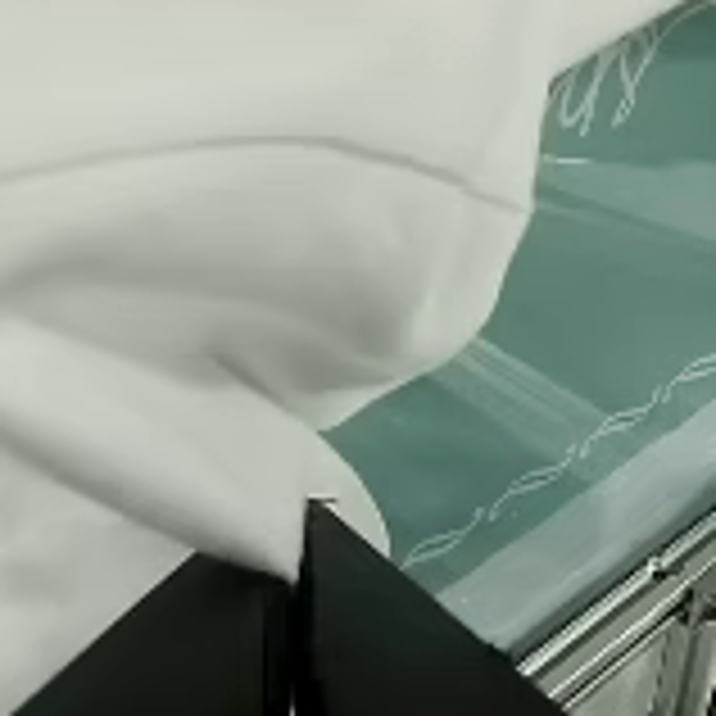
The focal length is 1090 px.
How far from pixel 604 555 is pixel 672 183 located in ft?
0.424

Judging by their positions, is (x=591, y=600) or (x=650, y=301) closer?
(x=650, y=301)

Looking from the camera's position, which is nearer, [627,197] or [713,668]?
[627,197]

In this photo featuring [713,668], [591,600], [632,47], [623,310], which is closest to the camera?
[632,47]

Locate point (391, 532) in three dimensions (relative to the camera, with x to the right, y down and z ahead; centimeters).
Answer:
(0.8, 4.3, 26.6)

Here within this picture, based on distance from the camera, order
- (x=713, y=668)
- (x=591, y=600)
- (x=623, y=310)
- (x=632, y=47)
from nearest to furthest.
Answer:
1. (x=632, y=47)
2. (x=623, y=310)
3. (x=591, y=600)
4. (x=713, y=668)

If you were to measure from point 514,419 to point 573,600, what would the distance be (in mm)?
99

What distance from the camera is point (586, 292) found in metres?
0.276

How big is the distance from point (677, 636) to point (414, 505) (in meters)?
0.201

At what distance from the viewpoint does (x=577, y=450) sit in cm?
30.9

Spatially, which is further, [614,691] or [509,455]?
[614,691]

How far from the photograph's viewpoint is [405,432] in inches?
9.90

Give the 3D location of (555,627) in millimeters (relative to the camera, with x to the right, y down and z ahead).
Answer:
(63, 86, 351)

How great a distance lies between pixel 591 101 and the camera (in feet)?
0.795

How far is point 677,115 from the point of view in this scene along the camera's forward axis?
0.876 feet

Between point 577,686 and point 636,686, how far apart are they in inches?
2.04

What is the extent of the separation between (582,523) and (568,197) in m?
0.119

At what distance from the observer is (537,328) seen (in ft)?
0.880

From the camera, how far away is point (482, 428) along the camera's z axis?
10.69 inches

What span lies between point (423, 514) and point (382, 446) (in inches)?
1.27

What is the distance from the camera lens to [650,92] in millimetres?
255

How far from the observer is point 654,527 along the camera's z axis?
367mm

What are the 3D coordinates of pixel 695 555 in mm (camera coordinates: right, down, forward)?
(120, 70, 392)
